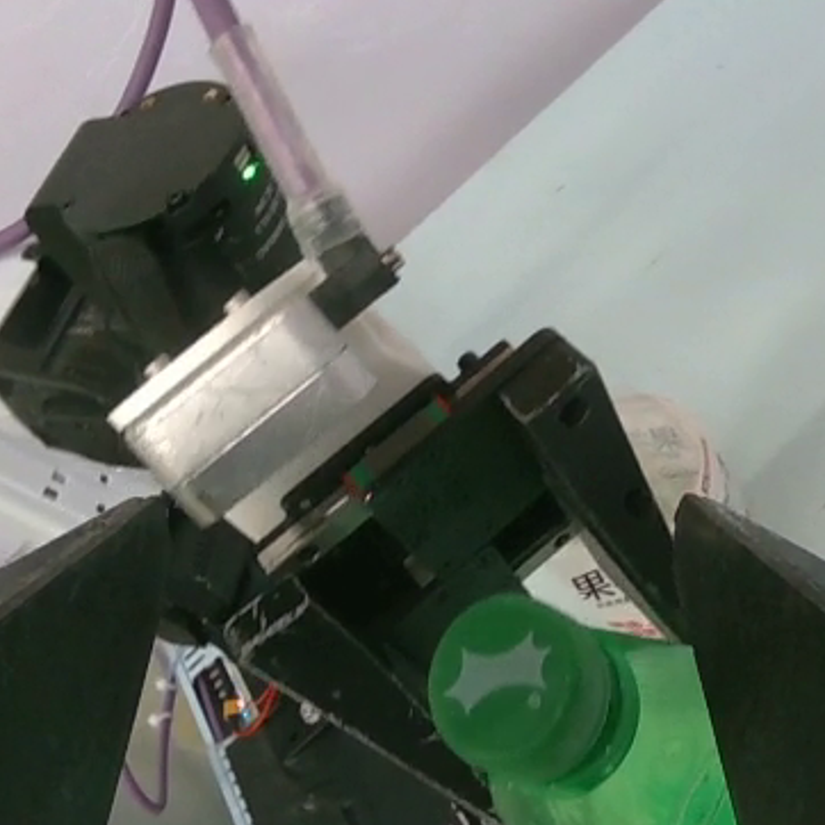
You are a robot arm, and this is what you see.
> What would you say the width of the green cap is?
0.030 m or so.
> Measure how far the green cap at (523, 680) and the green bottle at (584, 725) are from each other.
Just about 0.012 m.
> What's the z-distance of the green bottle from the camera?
0.143 m or so.
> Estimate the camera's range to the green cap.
The camera is 0.145 m from the green cap.
